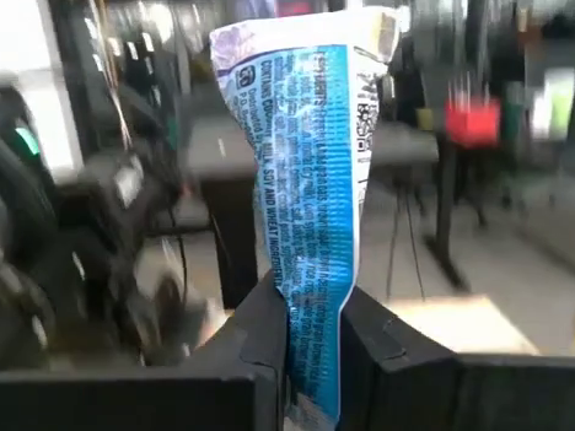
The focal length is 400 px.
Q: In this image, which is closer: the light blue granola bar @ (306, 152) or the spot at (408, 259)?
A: the light blue granola bar @ (306, 152)
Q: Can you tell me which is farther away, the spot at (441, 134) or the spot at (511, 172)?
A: the spot at (511, 172)
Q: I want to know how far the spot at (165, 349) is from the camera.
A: about 0.40 metres
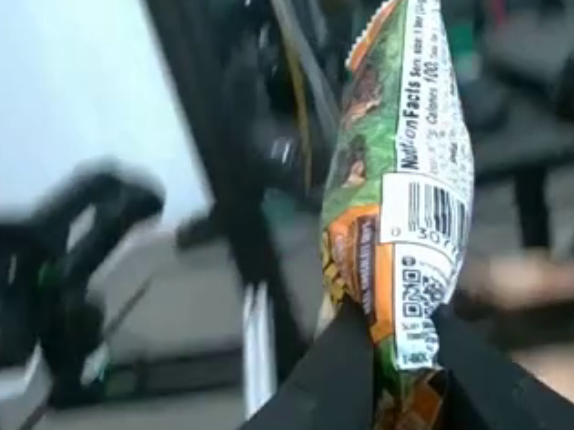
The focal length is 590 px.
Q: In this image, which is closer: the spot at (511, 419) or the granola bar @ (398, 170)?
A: the spot at (511, 419)
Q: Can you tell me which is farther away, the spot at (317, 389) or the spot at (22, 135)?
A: the spot at (22, 135)
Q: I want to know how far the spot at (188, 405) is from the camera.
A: about 0.60 metres
